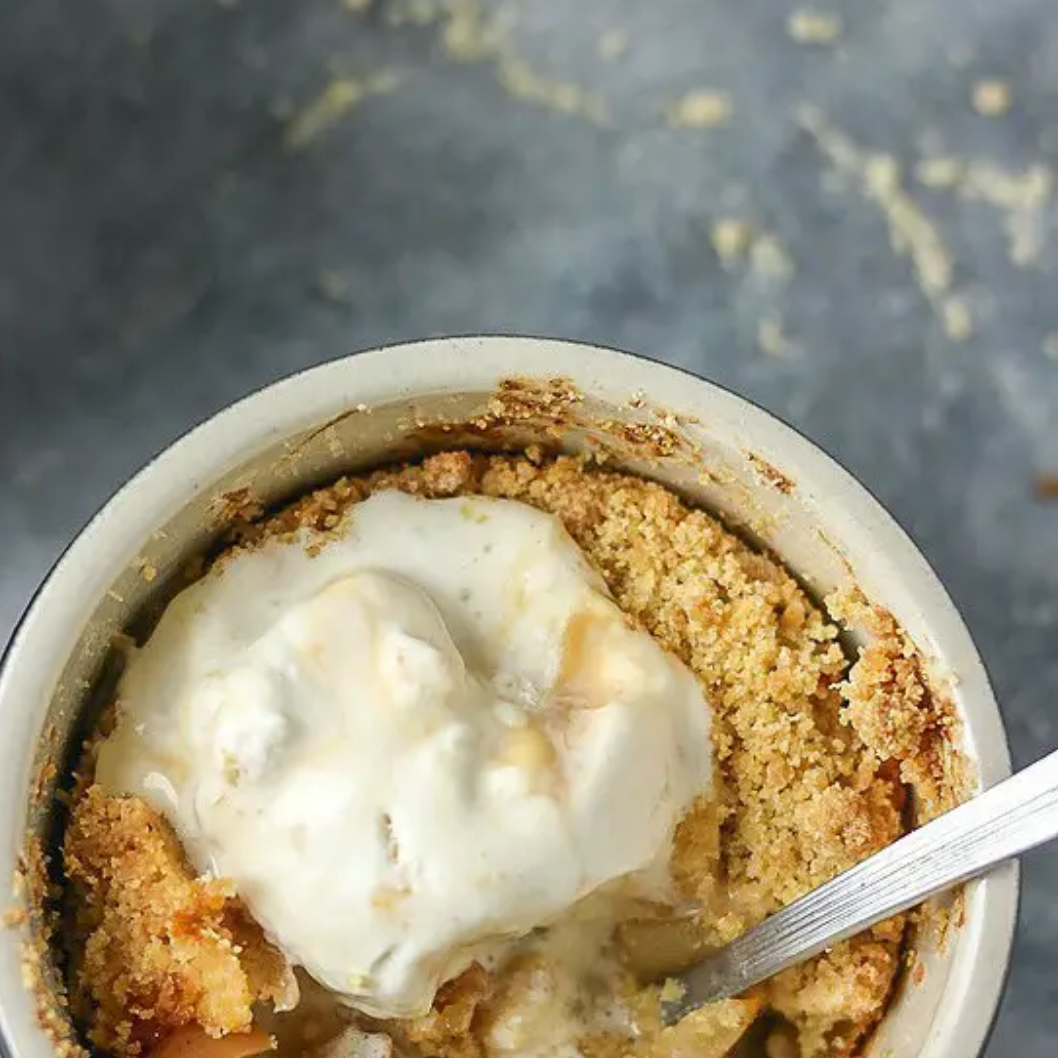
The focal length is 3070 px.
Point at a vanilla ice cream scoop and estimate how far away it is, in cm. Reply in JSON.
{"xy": [412, 736], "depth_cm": 28.7}
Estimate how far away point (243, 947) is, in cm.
29.4
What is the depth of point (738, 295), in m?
0.350
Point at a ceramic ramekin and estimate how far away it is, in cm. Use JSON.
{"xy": [356, 440], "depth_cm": 30.3}
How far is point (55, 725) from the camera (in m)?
0.294
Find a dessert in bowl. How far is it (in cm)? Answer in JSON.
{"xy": [475, 855], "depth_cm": 28.6}
